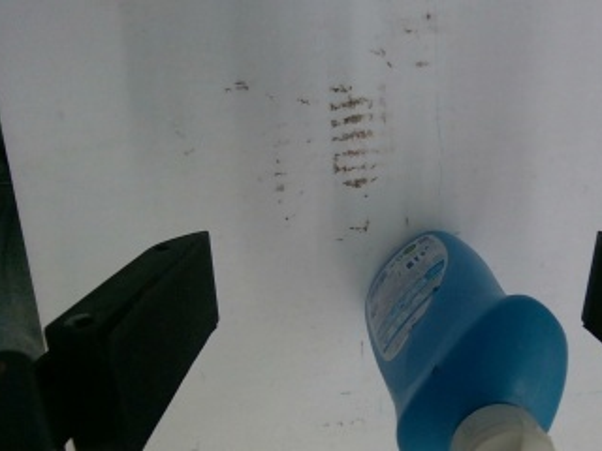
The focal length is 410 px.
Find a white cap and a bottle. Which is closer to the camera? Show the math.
White cap: at (499, 427), depth: about 12.9 cm
Bottle: at (469, 346), depth: about 15.4 cm
Comparison: 12.9 < 15.4
Closer: white cap
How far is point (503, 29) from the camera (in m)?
0.28
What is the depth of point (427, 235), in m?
0.29
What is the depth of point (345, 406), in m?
0.33
